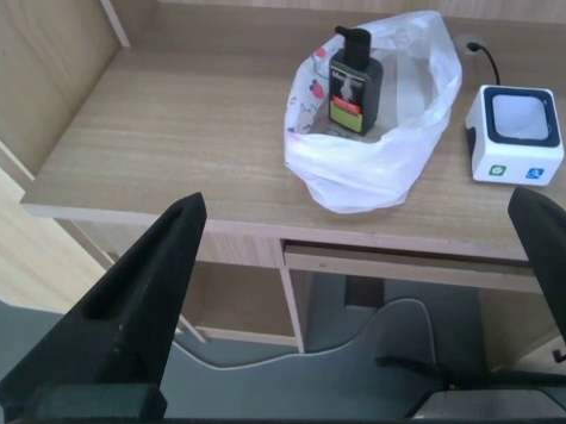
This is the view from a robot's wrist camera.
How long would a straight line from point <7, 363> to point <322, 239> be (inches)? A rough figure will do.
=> 46
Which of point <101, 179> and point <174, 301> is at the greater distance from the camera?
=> point <101, 179>
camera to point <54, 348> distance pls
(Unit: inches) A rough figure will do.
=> 3
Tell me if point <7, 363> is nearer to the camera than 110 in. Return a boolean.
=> true
